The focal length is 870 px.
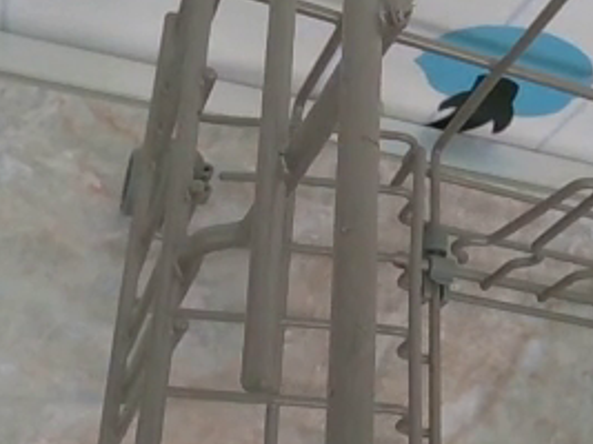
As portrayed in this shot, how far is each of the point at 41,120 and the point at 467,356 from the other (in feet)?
0.678

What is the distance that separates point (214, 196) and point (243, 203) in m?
0.013

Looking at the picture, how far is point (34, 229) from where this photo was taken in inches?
13.55

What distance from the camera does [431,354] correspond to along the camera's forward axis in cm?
36.4

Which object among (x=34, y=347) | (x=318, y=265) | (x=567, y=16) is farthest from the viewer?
(x=567, y=16)

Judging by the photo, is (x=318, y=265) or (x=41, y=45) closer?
(x=318, y=265)

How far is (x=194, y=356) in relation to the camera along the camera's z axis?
1.107 feet

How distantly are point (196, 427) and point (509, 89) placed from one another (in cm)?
23.5

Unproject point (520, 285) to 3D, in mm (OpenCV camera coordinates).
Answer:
(105, 30, 402)

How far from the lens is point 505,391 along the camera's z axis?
0.374 meters

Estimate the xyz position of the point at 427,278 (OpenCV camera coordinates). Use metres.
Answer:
(0.055, 0.024, 0.361)

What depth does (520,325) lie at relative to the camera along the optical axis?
1.293 ft

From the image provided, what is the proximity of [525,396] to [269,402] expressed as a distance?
4.69 inches

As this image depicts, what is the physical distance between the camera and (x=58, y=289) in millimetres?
335

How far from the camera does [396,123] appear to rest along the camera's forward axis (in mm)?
451

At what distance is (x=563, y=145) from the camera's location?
0.468 metres

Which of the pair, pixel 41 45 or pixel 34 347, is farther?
pixel 41 45

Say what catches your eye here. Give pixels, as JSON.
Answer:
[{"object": "dish rack", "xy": [349, 216]}]
